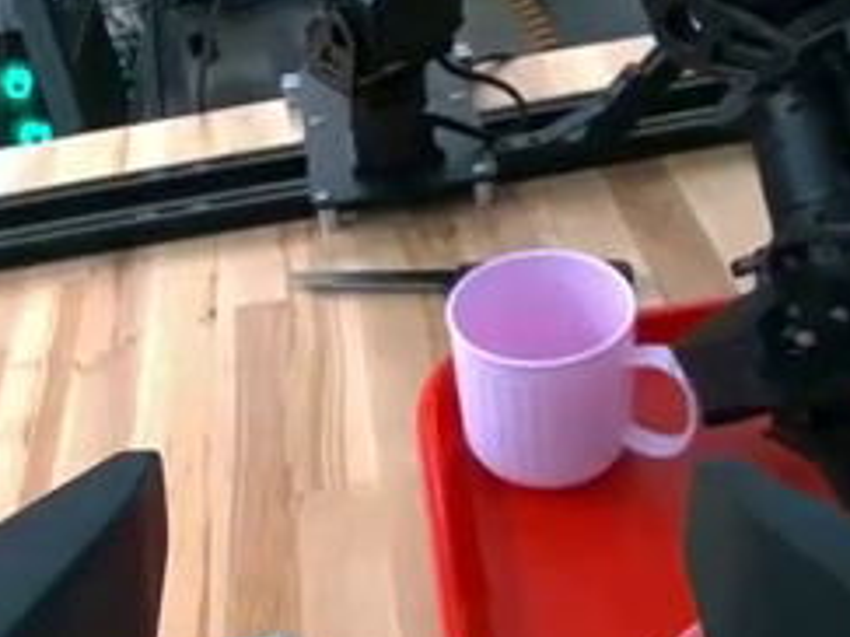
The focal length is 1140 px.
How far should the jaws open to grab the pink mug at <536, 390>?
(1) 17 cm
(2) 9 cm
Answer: (2)
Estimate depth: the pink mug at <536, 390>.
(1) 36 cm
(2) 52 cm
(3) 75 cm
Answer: (2)
